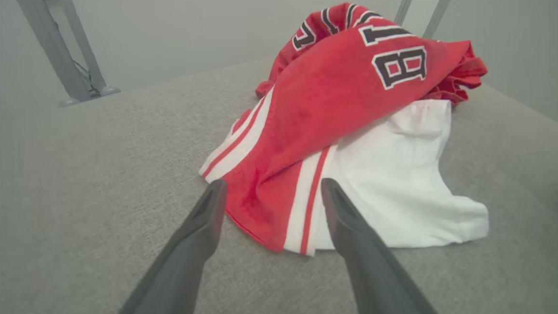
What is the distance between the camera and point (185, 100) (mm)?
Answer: 246mm.
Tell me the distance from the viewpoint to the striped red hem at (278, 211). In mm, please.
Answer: 134mm.
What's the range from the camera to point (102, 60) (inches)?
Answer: 17.6in.
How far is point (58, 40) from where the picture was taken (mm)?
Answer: 386mm.
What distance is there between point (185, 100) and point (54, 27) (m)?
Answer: 0.344m.
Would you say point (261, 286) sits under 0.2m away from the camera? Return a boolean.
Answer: True
